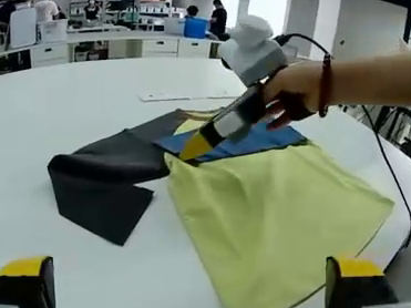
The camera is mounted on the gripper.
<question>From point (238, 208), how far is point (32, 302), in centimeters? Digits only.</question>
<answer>25.7</answer>
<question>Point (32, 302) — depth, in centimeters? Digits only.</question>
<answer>5.2</answer>
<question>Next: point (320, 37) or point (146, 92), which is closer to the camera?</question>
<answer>point (146, 92)</answer>
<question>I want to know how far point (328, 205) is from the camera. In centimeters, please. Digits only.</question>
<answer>31.8</answer>
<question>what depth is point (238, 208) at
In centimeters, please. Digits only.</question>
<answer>28.7</answer>
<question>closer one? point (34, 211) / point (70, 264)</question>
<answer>point (70, 264)</answer>
